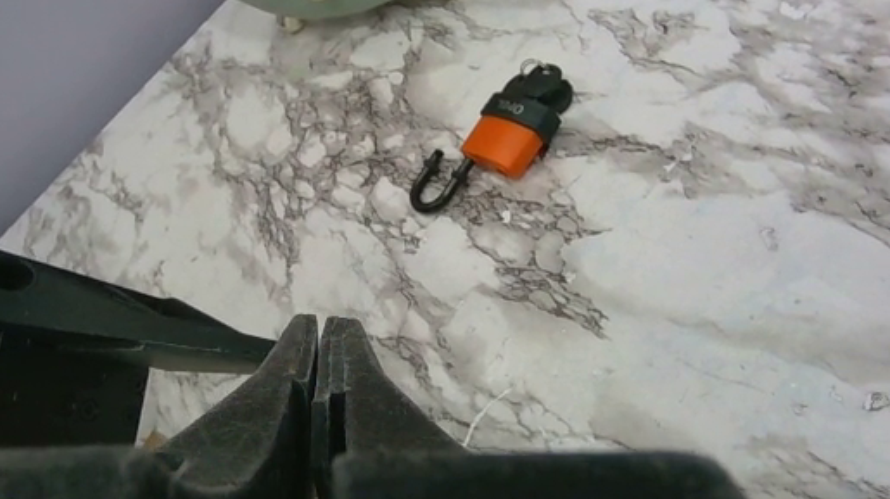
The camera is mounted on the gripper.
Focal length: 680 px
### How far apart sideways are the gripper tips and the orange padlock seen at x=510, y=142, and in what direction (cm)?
right by 9.6

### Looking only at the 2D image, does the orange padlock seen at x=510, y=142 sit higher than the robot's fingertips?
yes

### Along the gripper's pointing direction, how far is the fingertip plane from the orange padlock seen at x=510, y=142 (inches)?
7.9

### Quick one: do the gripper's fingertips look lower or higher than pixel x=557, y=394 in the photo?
higher

